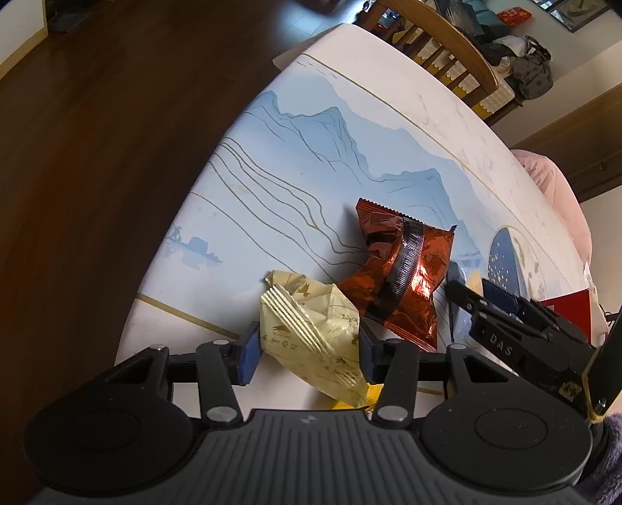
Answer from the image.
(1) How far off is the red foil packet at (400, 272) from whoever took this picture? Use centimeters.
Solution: 17.4
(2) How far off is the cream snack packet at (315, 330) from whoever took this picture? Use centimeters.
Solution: 12.9
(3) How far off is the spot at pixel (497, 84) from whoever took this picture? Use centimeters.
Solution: 62.3
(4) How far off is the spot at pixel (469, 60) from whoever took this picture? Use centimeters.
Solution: 61.7
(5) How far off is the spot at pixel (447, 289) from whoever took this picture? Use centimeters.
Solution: 25.1
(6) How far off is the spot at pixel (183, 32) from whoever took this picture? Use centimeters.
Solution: 107.9
